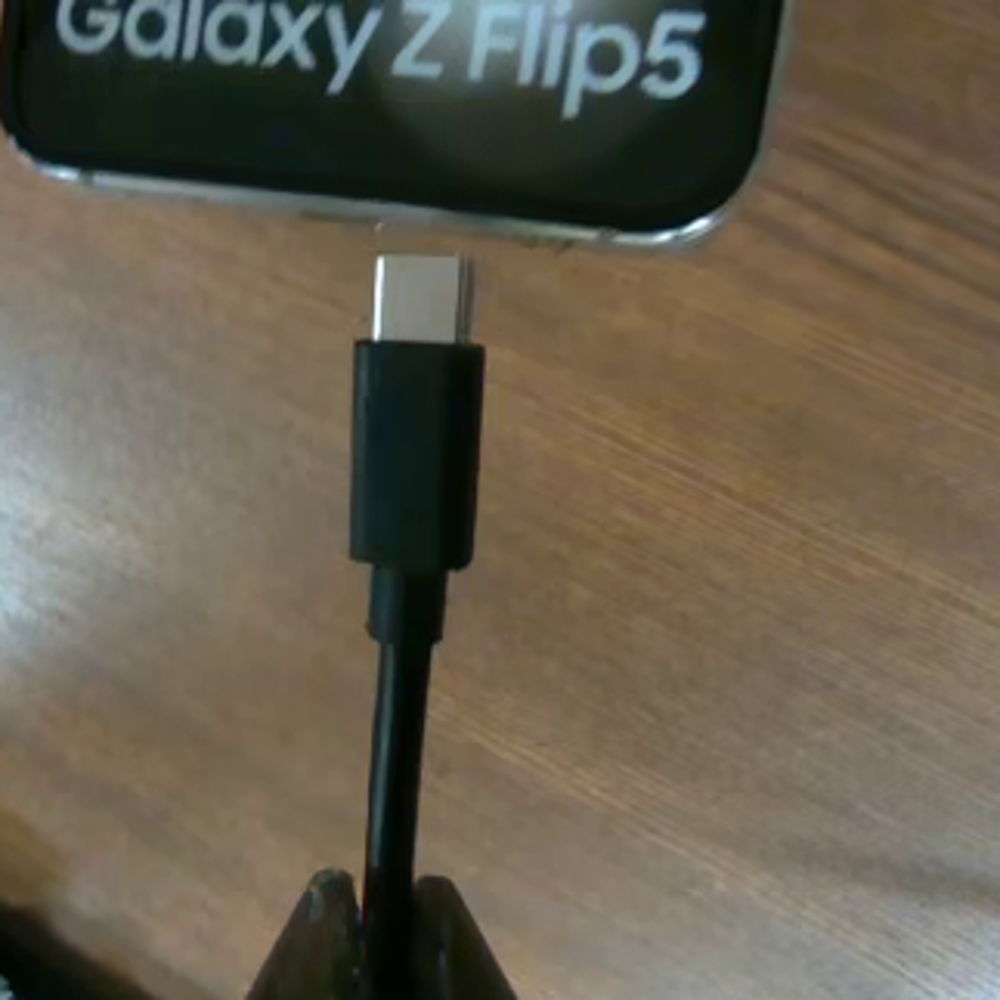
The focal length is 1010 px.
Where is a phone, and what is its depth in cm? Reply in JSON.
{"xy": [552, 119], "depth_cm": 8.4}
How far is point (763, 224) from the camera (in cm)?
28.8
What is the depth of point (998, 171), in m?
0.272
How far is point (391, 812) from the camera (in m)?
0.094
